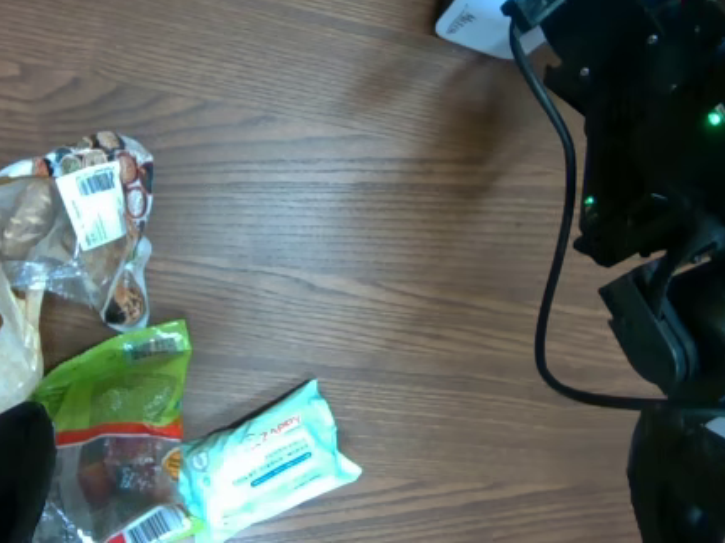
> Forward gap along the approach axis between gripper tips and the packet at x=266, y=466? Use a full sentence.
The forward distance from the fingertips along the gripper's axis to the packet at x=266, y=466 is 21.7 cm.
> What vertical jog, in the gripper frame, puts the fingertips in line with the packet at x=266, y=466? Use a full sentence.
Viewed through the wrist-mounted camera, the packet at x=266, y=466 is displaced vertically from the gripper's boresight by 25.3 cm down.
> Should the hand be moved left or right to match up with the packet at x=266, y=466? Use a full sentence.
The side of the gripper that the packet at x=266, y=466 is on is the left.
